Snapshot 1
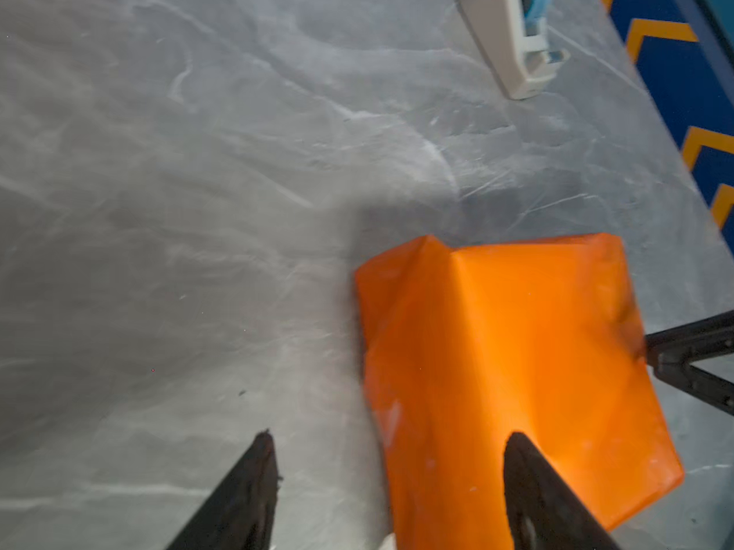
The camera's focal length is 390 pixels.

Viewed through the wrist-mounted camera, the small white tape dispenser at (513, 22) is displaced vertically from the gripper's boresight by 9 cm up.
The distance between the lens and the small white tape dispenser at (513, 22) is 35 cm.
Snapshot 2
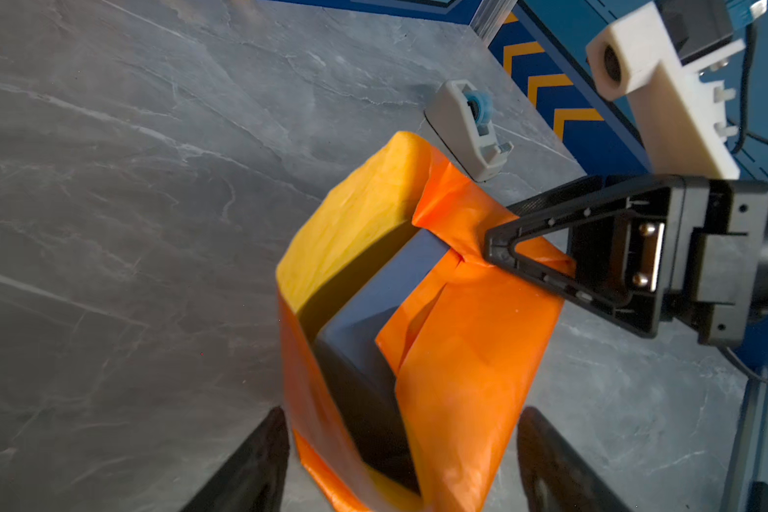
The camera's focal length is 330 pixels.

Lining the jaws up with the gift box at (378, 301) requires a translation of 1 cm to the left and 1 cm up.
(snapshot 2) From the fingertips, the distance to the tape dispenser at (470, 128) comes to 36 cm.
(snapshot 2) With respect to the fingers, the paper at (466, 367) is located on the right.
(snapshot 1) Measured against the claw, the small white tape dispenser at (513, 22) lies right.
